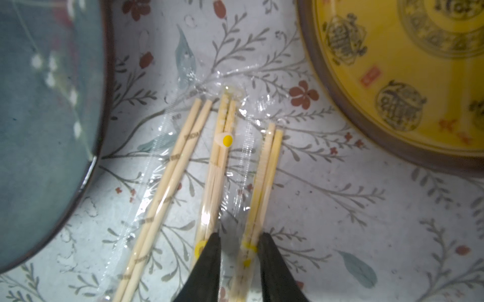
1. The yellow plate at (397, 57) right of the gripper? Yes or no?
Yes
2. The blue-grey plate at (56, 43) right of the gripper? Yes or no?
No
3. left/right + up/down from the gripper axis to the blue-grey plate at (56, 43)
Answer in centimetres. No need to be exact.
10 centimetres left, then 9 centimetres up
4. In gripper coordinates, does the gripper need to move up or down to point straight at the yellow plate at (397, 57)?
Up
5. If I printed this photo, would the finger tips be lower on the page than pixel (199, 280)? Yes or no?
No
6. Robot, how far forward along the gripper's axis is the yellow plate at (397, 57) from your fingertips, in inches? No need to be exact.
Around 1 inch
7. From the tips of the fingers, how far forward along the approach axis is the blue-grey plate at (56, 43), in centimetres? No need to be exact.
Around 4 centimetres
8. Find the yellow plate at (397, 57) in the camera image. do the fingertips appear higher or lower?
Lower
